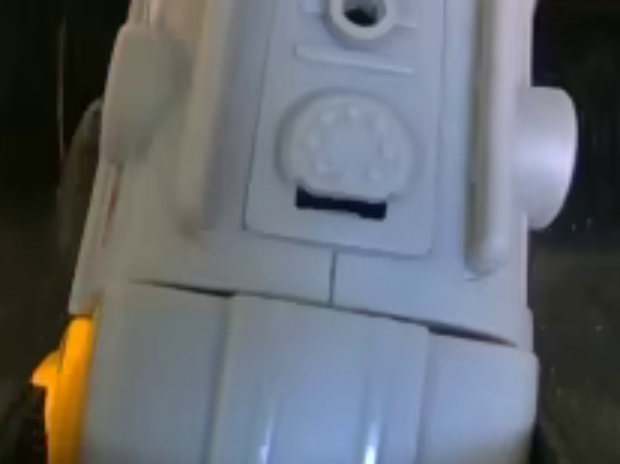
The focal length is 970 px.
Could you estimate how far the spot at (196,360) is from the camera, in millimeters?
83 millimeters
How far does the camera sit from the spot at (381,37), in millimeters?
93 millimeters
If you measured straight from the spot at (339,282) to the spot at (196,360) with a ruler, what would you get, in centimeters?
1.4 centimeters
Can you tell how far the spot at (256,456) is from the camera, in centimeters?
8.2 centimeters
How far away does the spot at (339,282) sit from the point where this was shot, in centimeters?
8.7 centimeters
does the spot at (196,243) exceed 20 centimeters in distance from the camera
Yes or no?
No
